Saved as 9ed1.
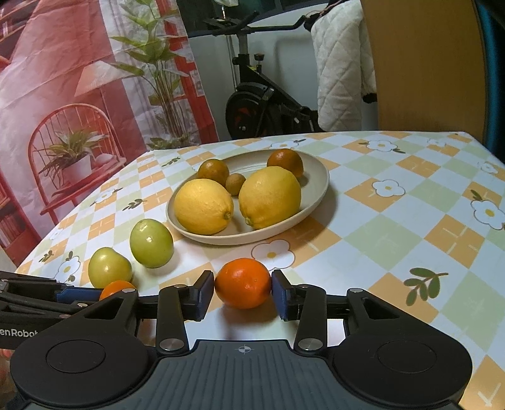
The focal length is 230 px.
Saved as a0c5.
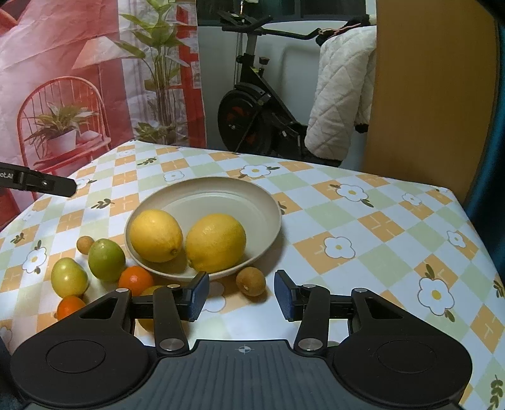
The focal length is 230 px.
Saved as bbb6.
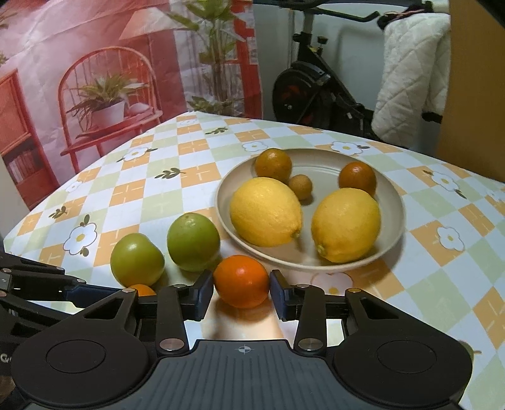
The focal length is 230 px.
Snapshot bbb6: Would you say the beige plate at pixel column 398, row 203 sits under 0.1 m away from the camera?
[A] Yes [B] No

[B] No

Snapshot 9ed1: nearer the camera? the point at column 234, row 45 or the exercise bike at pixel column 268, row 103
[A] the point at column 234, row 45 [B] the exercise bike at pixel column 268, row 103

[B] the exercise bike at pixel column 268, row 103

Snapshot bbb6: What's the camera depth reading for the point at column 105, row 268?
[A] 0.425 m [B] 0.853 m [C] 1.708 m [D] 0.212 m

[D] 0.212 m

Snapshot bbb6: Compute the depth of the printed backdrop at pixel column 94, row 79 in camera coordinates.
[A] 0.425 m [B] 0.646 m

[B] 0.646 m

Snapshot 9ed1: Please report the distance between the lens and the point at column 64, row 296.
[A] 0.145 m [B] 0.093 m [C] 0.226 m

[A] 0.145 m

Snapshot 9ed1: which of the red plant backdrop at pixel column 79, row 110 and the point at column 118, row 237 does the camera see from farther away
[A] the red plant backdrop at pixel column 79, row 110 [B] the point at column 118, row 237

[A] the red plant backdrop at pixel column 79, row 110

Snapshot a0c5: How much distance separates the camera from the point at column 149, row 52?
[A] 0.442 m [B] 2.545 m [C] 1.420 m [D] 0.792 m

[D] 0.792 m

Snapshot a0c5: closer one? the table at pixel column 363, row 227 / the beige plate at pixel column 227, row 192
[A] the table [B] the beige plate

[A] the table

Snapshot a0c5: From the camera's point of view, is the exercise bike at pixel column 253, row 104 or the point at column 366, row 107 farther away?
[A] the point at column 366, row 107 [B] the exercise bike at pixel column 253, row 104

[B] the exercise bike at pixel column 253, row 104

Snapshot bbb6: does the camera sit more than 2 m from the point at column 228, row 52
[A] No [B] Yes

[A] No

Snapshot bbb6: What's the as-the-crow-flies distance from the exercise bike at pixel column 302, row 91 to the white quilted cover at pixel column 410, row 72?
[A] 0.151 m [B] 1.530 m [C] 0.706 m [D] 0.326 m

[C] 0.706 m

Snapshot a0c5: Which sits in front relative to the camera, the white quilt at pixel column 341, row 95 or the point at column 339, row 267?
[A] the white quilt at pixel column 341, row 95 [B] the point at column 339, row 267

[B] the point at column 339, row 267

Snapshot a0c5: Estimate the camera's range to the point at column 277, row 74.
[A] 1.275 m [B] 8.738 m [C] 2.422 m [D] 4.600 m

[A] 1.275 m

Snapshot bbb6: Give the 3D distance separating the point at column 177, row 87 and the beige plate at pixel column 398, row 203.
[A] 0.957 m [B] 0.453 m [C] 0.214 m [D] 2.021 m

[A] 0.957 m

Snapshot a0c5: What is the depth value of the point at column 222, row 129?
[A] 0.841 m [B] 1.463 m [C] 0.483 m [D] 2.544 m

[B] 1.463 m

